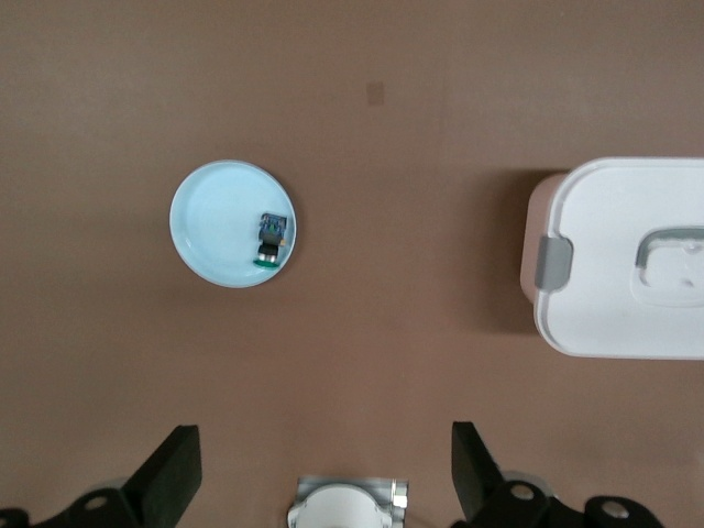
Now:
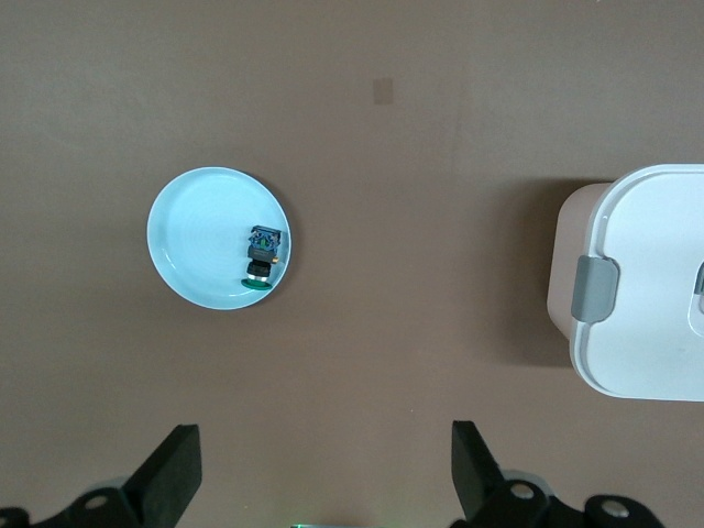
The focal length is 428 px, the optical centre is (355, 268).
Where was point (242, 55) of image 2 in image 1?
[252, 63]
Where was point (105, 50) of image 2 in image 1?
[130, 58]
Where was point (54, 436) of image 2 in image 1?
[87, 401]
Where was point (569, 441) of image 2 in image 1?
[541, 400]
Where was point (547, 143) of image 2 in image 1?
[519, 138]
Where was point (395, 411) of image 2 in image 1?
[389, 376]
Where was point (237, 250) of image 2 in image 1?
[248, 234]
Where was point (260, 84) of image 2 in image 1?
[267, 88]
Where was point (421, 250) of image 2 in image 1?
[410, 233]
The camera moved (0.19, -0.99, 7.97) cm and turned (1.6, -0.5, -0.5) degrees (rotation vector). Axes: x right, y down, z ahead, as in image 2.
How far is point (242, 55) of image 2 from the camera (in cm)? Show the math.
In image 1: (252, 63)
Lens distortion: small
Without the rotation = (252, 63) rotated by (-1.6, 0.5, 0.5) degrees = (259, 77)
Parallax in y = 77 - 55 = 22 px
Pixels from centre = 77 - 268 = -191 px
Depth = (focal length * move down - pixels from centre * move ahead) / parallax = (428 * (-0.99) - (-191) * 7.97) / 22 = (-423.72 - (-1522.27)) / 22 = 1098.55 / 22 = 49.9 cm
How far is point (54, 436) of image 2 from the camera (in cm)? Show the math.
In image 1: (87, 401)
Lens distortion: small
Without the rotation = (87, 401) rotated by (-1.6, 0.5, 0.5) degrees = (89, 411)
Parallax in x = 89 - 54 = 35 px
Pixels from centre = 89 - 355 = -266 px
Depth = (focal length * move right - pixels from centre * move ahead) / parallax = (428 * 0.19 - (-266) * 7.97) / 35 = (81.32 - (-2120.02)) / 35 = 2201.34 / 35 = 62.9 cm
